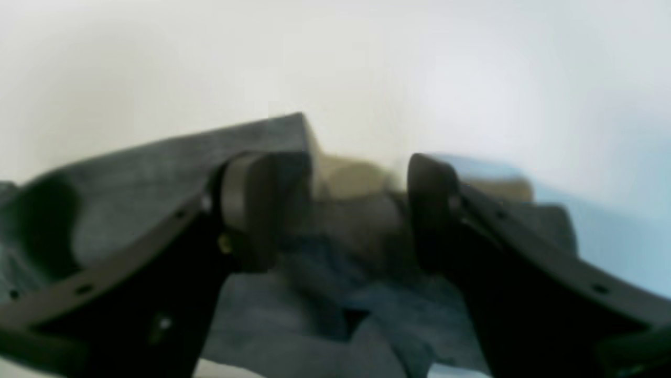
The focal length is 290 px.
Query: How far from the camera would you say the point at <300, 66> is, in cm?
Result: 11.6 cm
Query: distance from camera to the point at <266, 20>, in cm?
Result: 10.8 cm
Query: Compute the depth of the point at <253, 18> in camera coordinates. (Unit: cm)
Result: 10.8 cm
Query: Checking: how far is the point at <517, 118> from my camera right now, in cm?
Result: 12.7 cm
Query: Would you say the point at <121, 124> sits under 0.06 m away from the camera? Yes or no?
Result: no
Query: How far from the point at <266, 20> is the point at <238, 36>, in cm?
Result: 1.3 cm
